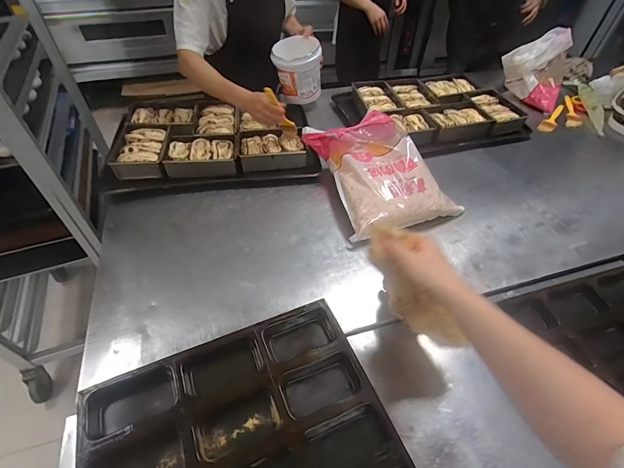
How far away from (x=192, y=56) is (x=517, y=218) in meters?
0.95

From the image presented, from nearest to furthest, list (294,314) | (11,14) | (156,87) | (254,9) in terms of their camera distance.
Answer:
(294,314) → (11,14) → (254,9) → (156,87)

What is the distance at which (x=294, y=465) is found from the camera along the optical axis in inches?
17.30

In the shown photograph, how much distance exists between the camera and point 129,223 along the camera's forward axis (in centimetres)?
80.4

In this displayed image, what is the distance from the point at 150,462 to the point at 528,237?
887mm

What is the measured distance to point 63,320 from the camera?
1588mm

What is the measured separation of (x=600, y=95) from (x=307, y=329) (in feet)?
4.31

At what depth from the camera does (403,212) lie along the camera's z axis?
77.0 cm

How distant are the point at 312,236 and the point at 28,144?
64.2 cm

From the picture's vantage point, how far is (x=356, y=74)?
183.0 centimetres

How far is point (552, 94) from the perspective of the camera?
1.18 metres

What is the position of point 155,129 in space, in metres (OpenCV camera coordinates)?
(-0.457, -0.307, 0.965)

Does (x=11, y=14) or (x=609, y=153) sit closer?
(x=11, y=14)

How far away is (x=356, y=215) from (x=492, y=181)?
0.43 m

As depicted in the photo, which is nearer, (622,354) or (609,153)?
(622,354)

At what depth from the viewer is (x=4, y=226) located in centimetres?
108.5

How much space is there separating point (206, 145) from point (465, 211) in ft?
2.38

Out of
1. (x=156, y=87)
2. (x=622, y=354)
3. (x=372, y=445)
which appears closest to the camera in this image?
(x=372, y=445)

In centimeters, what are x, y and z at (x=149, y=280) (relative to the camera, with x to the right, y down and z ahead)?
(-34.7, 9.8, 70.4)

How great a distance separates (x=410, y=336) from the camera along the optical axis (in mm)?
643

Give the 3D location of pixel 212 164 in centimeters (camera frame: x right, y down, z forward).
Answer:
(-27.2, -19.2, 90.4)

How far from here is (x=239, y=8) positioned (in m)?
1.07

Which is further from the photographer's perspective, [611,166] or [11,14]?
[611,166]
